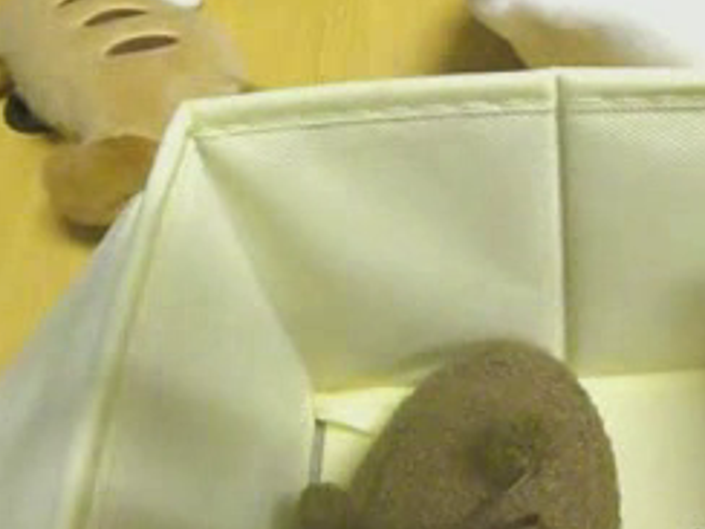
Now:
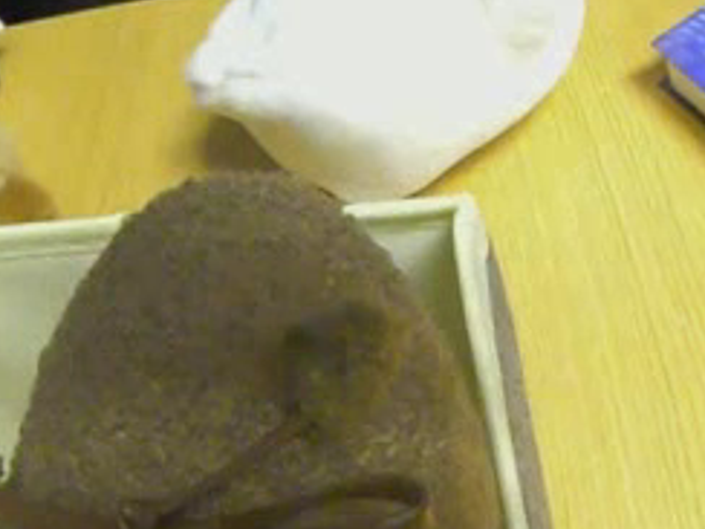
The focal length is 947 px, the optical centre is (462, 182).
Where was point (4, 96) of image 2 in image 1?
[211, 12]
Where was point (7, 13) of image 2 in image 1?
out of view
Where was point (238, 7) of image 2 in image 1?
out of view
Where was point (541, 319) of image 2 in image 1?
out of view
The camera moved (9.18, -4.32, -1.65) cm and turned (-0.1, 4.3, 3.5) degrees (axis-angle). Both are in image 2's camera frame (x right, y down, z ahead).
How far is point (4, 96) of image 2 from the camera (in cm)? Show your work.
Match in image 1: (211, 12)
Lens distortion: too large to triangulate
Depth: about 55.3 cm
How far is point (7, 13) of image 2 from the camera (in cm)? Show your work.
Match in image 1: out of view, so can't triangulate
Depth: about 64.4 cm
